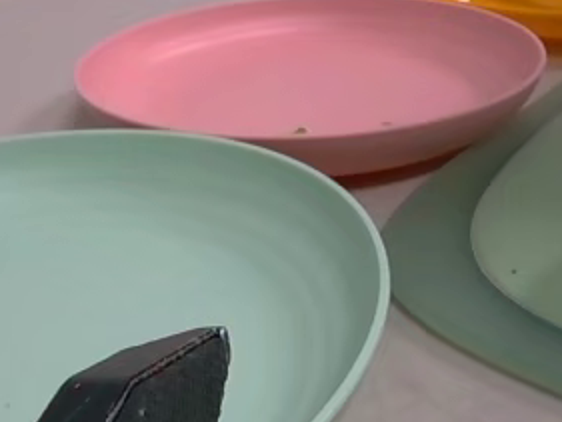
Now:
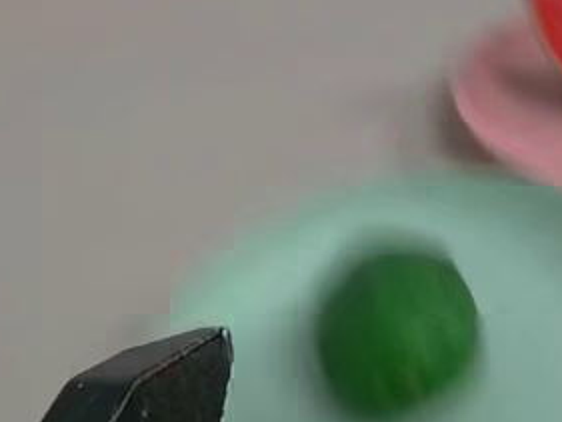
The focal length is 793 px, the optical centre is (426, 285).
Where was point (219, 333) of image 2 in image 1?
on the gripper
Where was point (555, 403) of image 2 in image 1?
hidden
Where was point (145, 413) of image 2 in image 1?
on the gripper
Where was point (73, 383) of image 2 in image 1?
on the gripper
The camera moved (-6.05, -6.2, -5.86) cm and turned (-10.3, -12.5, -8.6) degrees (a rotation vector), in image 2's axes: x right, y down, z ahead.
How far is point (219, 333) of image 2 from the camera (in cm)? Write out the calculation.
Same point in image 1: it moves with the camera, so can't triangulate
Depth by eye ~ 10.1 cm
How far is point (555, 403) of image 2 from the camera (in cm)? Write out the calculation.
Same point in image 1: hidden, so can't triangulate
Depth by eye ~ 25.1 cm
